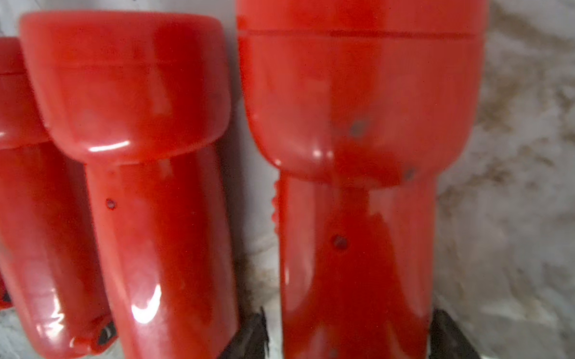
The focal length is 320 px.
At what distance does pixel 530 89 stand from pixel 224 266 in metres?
0.10

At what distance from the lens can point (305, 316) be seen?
7.1 cm

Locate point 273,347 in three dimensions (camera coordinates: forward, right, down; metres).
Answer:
(0.139, -0.004, 0.061)

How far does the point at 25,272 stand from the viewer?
14.6 centimetres

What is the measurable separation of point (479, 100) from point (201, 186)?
0.08 m

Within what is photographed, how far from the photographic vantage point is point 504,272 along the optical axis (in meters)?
0.08

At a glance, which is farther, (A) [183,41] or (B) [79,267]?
(B) [79,267]

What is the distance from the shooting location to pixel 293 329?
0.07m

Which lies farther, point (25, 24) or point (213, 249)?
point (213, 249)

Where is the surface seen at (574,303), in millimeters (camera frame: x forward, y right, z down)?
(71, 71, 29)

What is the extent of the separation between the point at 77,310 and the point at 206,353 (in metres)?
0.07

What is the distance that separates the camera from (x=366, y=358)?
0.07 m

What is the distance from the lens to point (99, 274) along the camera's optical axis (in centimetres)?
15.5

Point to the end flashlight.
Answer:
[361,83]

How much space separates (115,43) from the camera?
0.08 metres

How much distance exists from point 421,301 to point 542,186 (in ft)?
0.13

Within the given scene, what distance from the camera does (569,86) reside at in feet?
0.20
